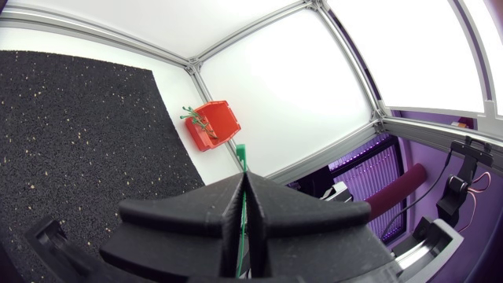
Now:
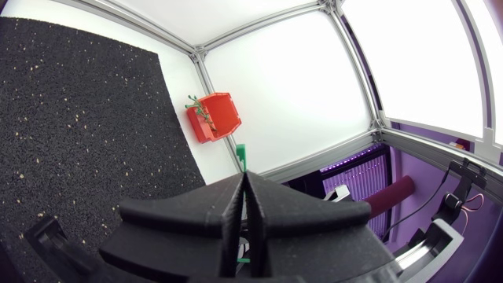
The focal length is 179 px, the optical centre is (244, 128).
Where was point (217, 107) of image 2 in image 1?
[215, 115]
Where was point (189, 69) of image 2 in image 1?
[186, 81]
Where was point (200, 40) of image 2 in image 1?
[194, 52]
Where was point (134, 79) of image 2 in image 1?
[130, 97]
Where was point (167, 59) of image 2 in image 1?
[163, 74]
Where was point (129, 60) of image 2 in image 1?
[124, 80]
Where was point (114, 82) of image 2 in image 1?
[111, 101]
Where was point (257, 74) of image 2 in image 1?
[252, 79]
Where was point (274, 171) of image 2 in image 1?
[281, 172]
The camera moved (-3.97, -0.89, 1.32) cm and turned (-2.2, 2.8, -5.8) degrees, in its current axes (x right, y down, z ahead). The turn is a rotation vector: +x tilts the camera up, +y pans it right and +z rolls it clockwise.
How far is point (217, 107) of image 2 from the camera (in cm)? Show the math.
Match in image 1: (215, 115)
Lens distortion: small
With the camera's turn undone = (215, 115) rotated by (2.2, -2.8, 5.8) degrees = (208, 105)
Shift in x = 208 - 217 = -9 px, too small to triangulate
Depth by eye ≈ 75.8 cm
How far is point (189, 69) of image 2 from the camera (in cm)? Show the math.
Match in image 1: (186, 81)
Lens distortion: small
With the camera's turn undone = (186, 81) rotated by (2.2, -2.8, 5.8) degrees = (181, 66)
Shift in x = 181 - 189 = -8 px, too small to triangulate
Depth by eye ≈ 75.5 cm
